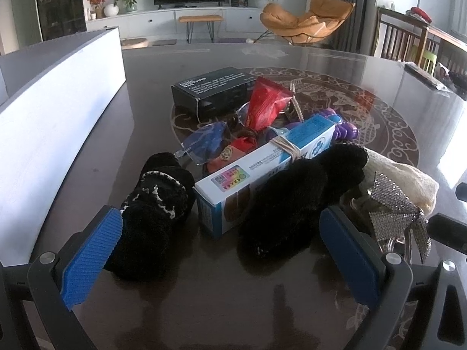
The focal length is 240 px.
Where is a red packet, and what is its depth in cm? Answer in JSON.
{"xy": [270, 98], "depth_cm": 20.1}
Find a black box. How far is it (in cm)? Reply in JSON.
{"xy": [217, 93], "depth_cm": 24.8}
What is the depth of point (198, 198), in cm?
14.0
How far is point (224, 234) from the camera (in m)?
0.160
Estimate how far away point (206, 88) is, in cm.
25.7
